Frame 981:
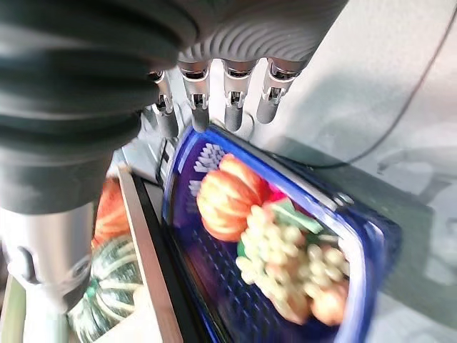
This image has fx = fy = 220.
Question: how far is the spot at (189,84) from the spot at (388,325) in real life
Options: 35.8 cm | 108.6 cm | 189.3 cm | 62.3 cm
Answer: 62.3 cm

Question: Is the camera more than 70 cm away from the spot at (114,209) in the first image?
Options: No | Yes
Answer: No

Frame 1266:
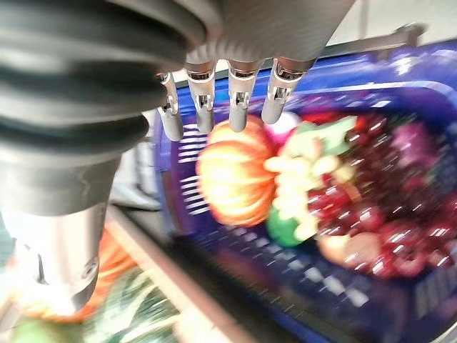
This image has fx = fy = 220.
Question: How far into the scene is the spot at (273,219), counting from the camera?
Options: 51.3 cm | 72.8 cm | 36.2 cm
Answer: 36.2 cm

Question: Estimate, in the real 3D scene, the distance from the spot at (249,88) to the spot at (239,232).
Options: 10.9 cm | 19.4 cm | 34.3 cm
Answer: 34.3 cm

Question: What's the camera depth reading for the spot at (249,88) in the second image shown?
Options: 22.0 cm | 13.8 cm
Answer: 13.8 cm

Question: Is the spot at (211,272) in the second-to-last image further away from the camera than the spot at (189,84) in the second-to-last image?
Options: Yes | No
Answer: Yes

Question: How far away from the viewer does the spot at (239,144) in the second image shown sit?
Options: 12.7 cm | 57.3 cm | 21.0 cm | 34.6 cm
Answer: 34.6 cm

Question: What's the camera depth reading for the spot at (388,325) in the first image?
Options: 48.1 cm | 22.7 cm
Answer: 48.1 cm

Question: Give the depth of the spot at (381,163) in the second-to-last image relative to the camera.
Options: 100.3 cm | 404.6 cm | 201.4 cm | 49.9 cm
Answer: 49.9 cm

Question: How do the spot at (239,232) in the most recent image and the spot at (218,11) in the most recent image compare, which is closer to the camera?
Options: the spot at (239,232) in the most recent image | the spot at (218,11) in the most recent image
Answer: the spot at (218,11) in the most recent image

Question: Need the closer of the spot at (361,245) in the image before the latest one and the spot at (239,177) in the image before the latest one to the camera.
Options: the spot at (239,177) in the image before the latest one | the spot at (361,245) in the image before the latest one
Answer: the spot at (361,245) in the image before the latest one

